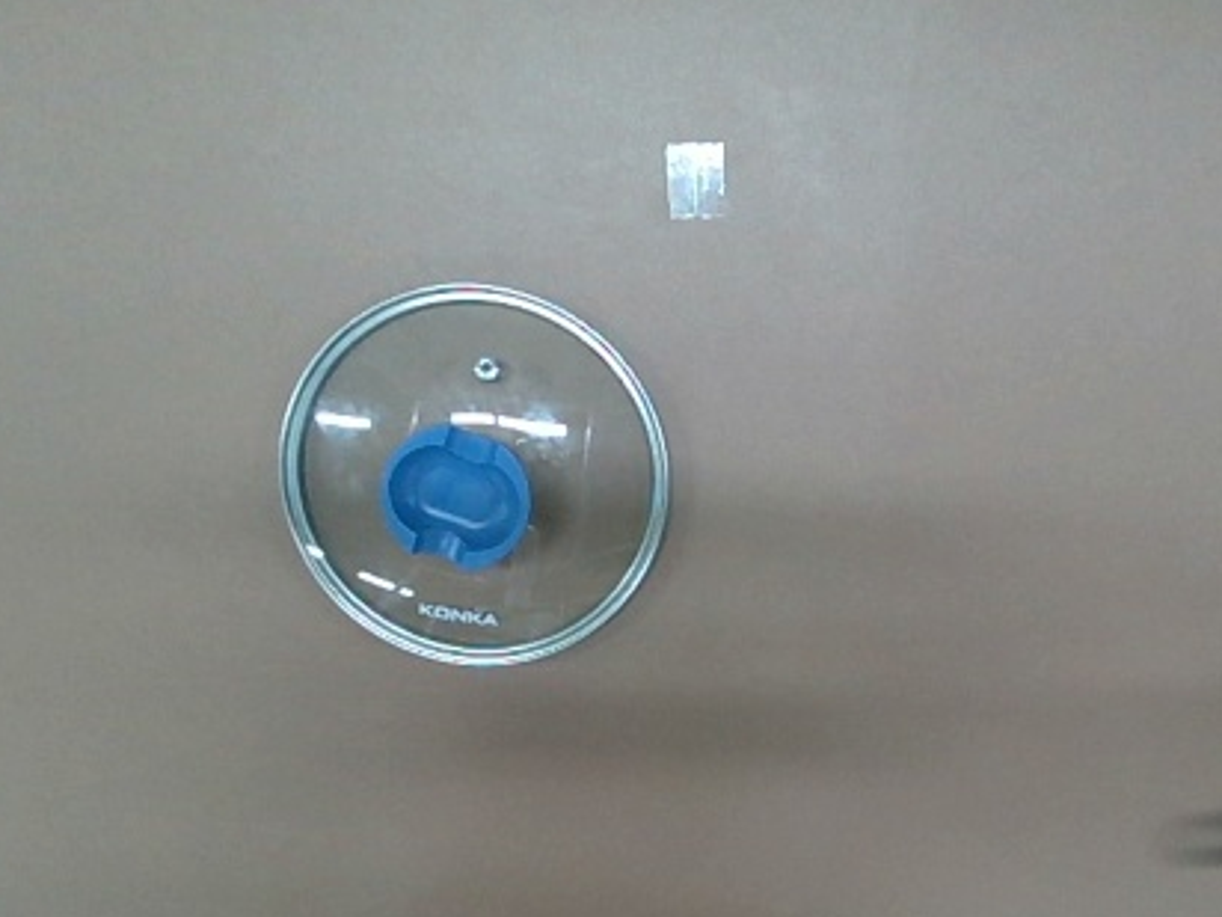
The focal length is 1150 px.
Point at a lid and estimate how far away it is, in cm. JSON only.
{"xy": [476, 482], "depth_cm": 46.8}
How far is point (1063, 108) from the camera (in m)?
0.491
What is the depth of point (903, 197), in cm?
49.8
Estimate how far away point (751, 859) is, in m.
0.577
